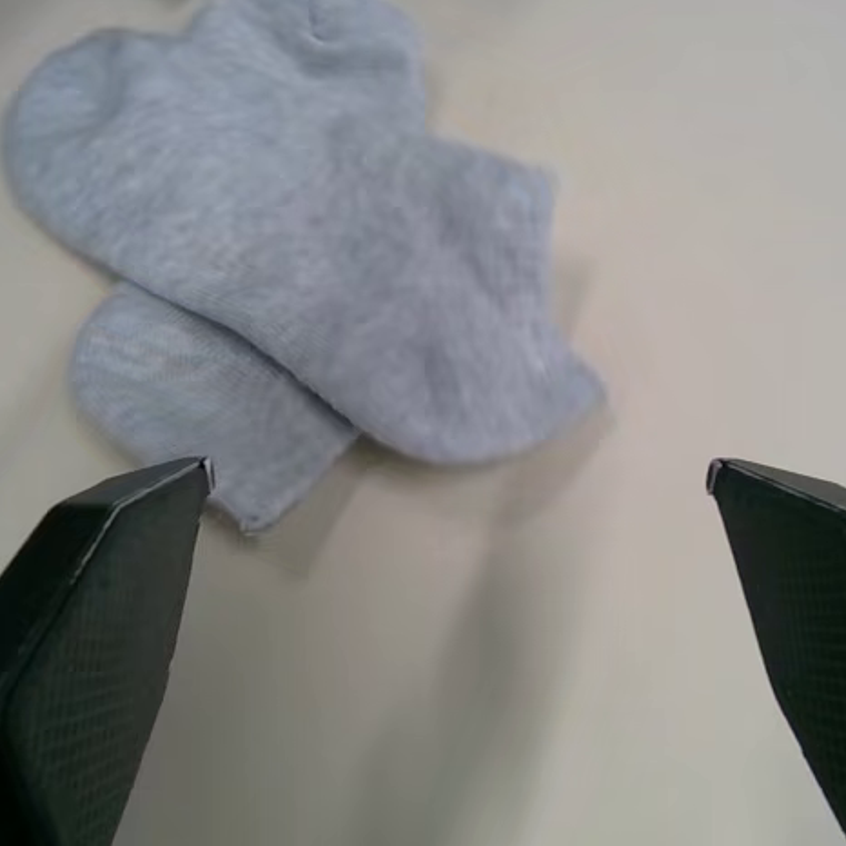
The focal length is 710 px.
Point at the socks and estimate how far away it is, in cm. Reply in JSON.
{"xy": [298, 282], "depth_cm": 17.2}
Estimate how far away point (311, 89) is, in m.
0.21
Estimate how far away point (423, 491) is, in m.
0.15
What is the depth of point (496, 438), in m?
0.16
